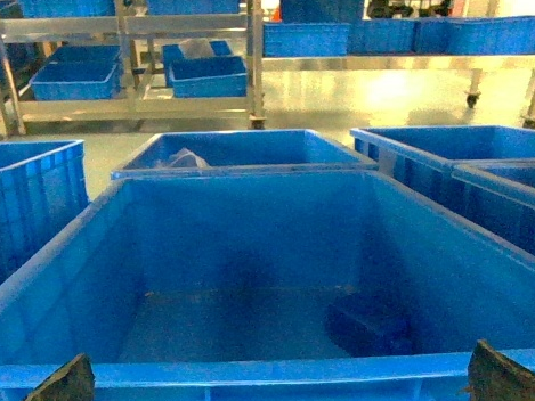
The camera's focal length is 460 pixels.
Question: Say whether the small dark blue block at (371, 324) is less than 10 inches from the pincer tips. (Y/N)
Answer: N

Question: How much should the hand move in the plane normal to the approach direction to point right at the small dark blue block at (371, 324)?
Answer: right: 4.6 inches; down: 7.6 inches

